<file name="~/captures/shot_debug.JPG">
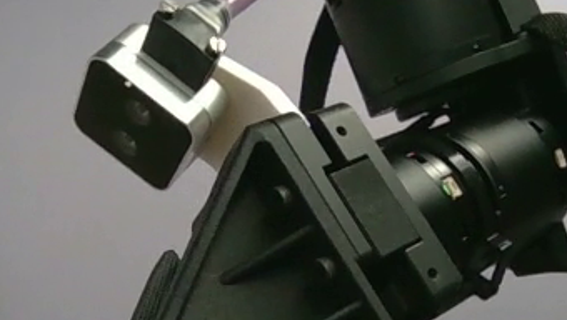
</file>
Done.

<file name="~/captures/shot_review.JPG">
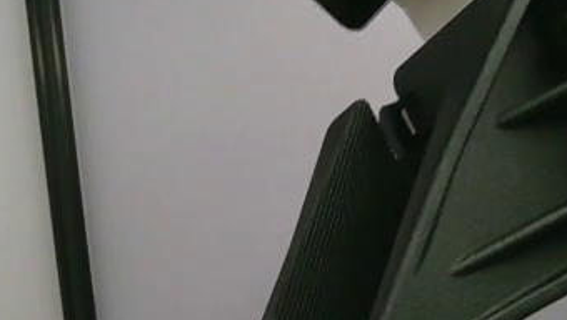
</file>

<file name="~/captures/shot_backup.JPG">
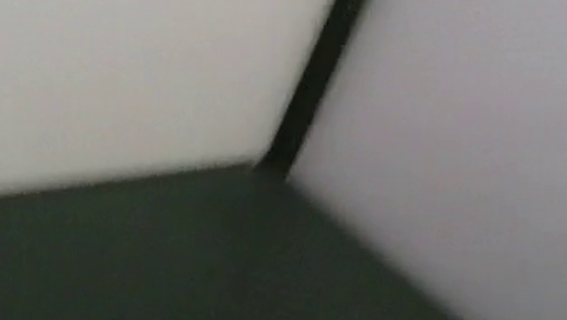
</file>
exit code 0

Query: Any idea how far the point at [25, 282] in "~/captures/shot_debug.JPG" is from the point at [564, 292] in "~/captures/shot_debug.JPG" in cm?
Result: 57.7 cm
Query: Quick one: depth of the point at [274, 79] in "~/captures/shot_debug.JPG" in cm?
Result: 73.5 cm
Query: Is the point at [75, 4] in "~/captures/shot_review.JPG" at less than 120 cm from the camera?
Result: yes
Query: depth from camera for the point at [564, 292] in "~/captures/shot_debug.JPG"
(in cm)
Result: 63.5 cm
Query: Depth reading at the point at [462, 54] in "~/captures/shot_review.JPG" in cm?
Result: 15.6 cm
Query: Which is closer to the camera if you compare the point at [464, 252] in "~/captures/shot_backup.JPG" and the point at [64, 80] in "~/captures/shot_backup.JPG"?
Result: the point at [64, 80] in "~/captures/shot_backup.JPG"
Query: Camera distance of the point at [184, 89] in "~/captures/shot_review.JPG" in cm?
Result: 80.7 cm
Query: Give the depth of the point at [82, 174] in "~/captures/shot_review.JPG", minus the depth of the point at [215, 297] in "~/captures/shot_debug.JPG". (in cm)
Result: 70.9 cm
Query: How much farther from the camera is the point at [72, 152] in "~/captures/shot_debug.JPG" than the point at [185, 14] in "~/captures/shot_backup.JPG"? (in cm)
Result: 14.9 cm
